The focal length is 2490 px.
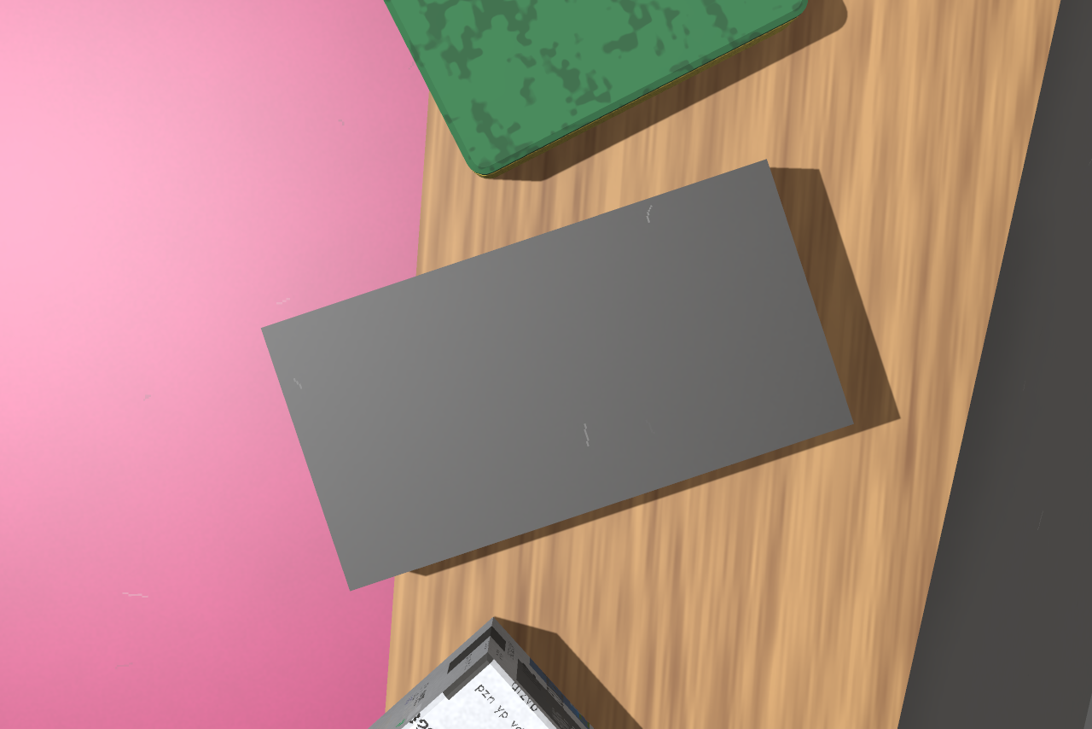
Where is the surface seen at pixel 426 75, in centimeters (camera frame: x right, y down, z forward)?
(-1.8, -4.4, 37.8)

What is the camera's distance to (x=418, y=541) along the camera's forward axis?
37.5cm

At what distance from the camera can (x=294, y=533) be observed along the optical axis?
413 millimetres

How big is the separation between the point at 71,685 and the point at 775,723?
117 mm

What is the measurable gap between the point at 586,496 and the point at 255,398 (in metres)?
0.07

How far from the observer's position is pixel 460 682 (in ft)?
1.23

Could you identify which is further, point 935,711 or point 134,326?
point 134,326

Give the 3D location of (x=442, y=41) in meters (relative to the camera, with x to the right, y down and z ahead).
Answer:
(-0.016, -0.049, 0.378)

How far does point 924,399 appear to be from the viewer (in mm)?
410

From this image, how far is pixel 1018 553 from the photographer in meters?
0.35

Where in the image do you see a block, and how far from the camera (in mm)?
[558,375], 374 mm

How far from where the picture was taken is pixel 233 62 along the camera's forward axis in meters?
0.41

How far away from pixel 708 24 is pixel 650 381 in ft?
0.18

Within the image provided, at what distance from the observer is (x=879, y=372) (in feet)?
1.34

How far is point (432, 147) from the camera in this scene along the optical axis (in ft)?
1.34

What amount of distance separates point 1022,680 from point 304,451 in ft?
0.37

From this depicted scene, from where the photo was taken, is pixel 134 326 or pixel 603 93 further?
pixel 134 326
